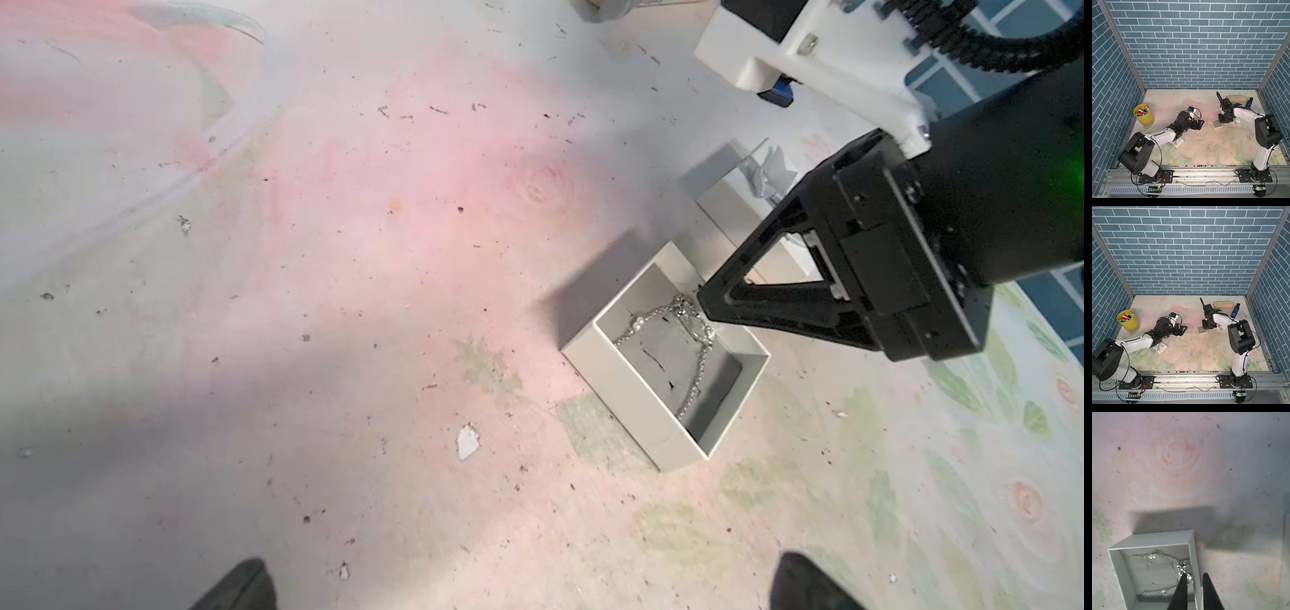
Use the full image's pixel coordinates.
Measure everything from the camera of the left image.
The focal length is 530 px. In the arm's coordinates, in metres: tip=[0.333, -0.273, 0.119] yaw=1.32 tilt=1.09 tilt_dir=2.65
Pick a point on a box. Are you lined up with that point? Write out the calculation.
Box: at (634, 410)
Where the gripper would land if it went straight down: (385, 591)
Error right in the image ≈ 0.097 m
Error up in the image ≈ 0.065 m
Image right, in the arm's axes = (cos(yaw), sin(yaw)) = (cos(1.32), sin(1.32)) = (0.248, 0.969)
Image up, in the arm's axes = (-sin(yaw), cos(yaw)) = (-0.969, 0.248)
Move = error right × image right + error up × image up = 0.097 × (0.248, 0.969) + 0.065 × (-0.969, 0.248) = (-0.039, 0.110) m
New position = tip + move = (0.333, -0.273) + (-0.039, 0.110) = (0.294, -0.163) m
Length of the move = √((-0.039)² + 0.110²) = 0.117 m
Lined up (within 0.02 m)? 0.117 ≥ 0.02, so no
